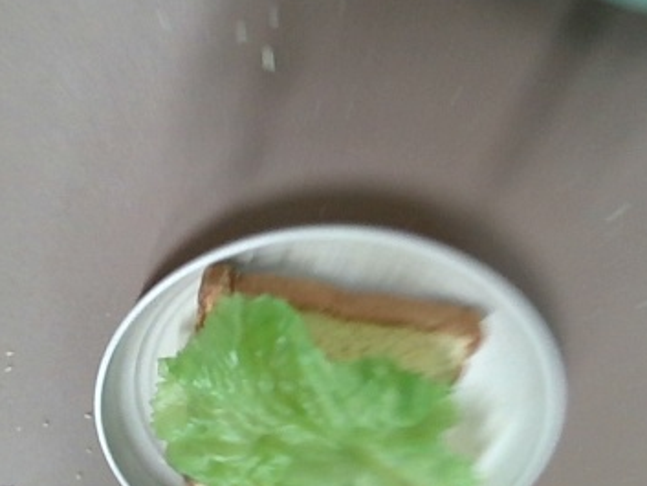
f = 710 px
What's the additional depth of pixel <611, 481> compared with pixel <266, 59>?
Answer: Approx. 115 mm
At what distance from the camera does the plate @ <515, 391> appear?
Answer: Approx. 312 mm
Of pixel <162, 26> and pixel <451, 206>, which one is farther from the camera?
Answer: Pixel <451, 206>
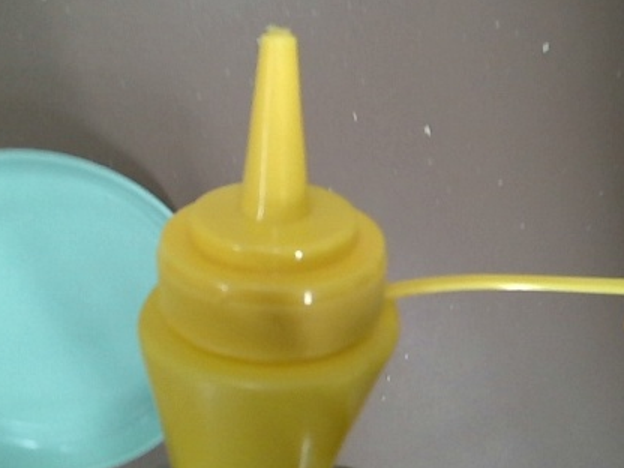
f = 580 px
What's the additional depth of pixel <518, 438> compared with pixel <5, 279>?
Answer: Approx. 123 mm
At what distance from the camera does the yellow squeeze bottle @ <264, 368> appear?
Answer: Approx. 89 mm
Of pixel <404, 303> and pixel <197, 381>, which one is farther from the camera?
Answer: Pixel <404, 303>
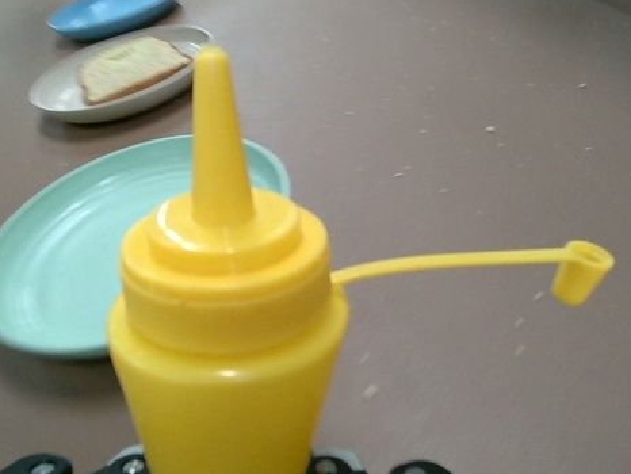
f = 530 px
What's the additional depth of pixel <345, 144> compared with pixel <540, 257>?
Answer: Approx. 127 mm
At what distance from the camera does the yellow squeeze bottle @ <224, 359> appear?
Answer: Approx. 82 mm
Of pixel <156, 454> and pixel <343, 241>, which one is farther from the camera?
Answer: Pixel <343, 241>
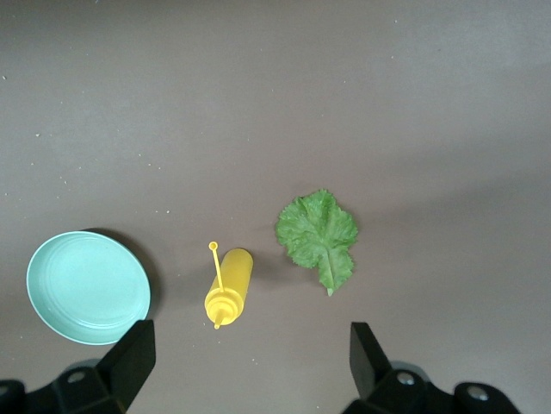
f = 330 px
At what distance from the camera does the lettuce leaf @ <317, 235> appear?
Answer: Approx. 513 mm
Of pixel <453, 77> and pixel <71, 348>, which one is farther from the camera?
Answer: Pixel <71, 348>
